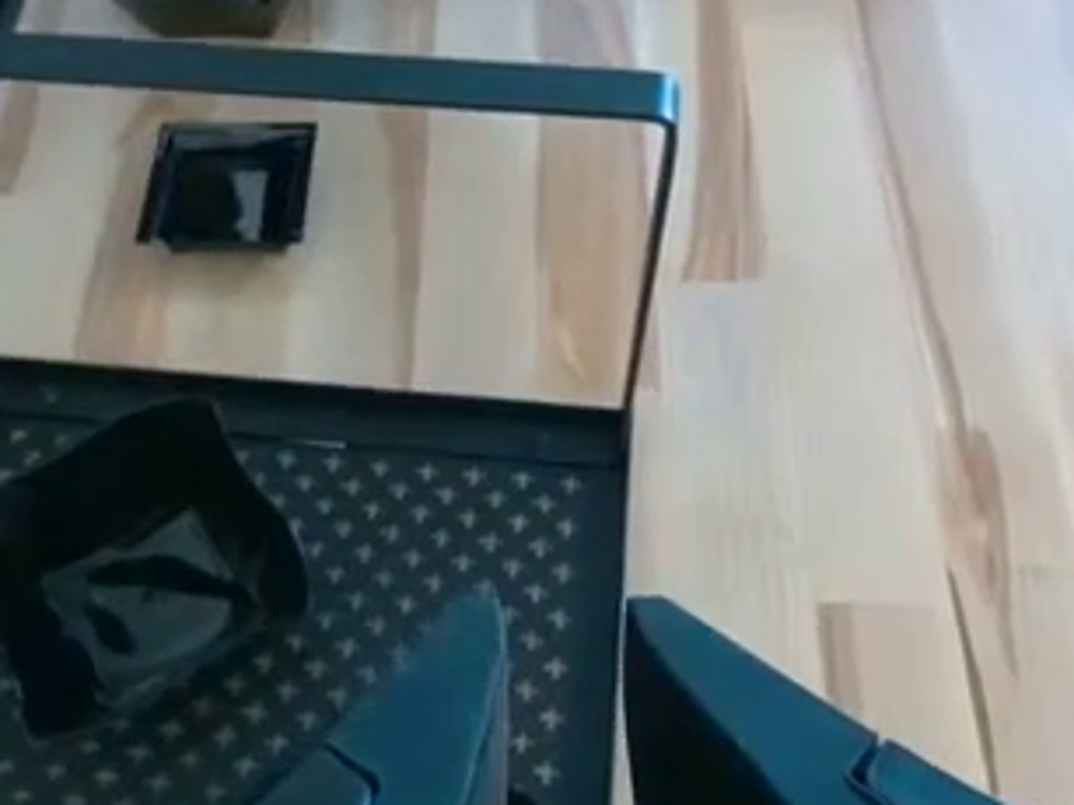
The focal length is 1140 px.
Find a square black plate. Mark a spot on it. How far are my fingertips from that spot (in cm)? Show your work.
Where the fingertips would meet: at (592, 664), depth ≈ 10.9 cm
Square black plate: at (232, 169), depth ≈ 44.8 cm
Forward = object depth - fingertip depth = 44.8 - 10.9 = 33.9 cm
Right of the fingertips ≈ -10.9 cm
Down from the fingertips ≈ -13.7 cm
Straight-line distance = sqrt(forward^2 + right^2 + down^2) = sqrt(33.9^2 + (-10.9)^2 + (-13.7)^2) = 38.2 cm
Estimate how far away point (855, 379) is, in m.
0.399
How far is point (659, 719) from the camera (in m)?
0.095
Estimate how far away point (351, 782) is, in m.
0.070
